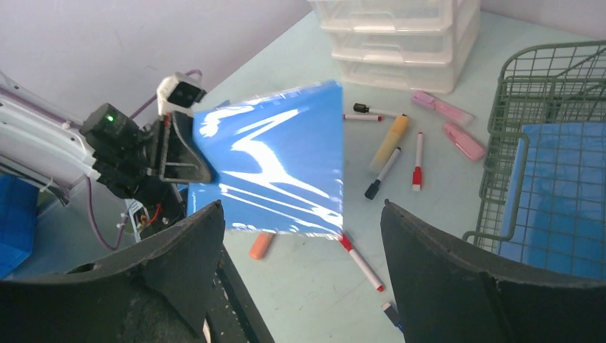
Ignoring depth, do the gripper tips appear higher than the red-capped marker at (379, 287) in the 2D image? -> Yes.
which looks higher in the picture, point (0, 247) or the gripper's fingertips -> The gripper's fingertips are higher in the picture.
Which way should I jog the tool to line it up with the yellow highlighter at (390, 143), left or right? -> My answer: right.
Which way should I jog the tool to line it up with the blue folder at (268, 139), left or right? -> My answer: left.
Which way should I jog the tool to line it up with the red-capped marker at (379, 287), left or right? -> My answer: right.
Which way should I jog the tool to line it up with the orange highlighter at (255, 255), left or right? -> My answer: left.
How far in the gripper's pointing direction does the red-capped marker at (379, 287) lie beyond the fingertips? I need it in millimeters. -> Something like 58 mm.
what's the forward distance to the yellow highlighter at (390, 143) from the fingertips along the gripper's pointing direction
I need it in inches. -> 11.3 in forward.
